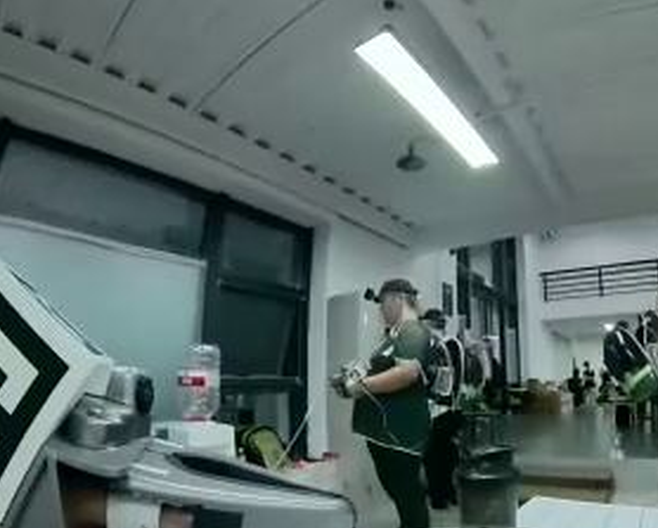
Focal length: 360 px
Of the point at (334, 230) and the point at (256, 110), which sits deeper in the scene?
Answer:
The point at (334, 230) is farther.
What is the depth value of the point at (169, 209)? A rough figure will do.
Answer:
It's 3.0 m away.
As seen in the photo, which lies farther from the camera: the point at (403, 174) or the point at (604, 147)?
Answer:
The point at (403, 174) is more distant.
